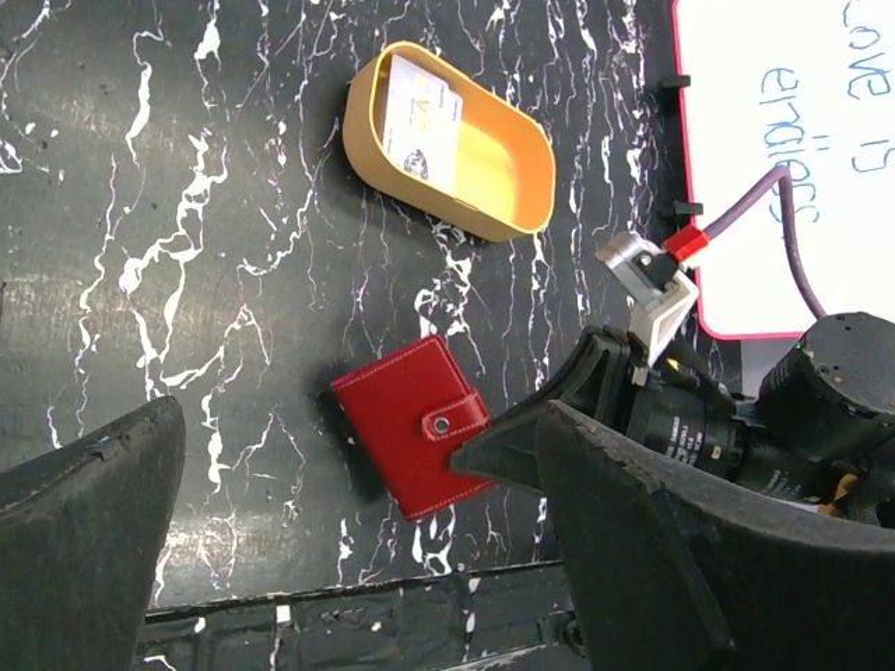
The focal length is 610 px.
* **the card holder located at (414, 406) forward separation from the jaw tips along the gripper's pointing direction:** 130 mm
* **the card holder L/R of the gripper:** Right
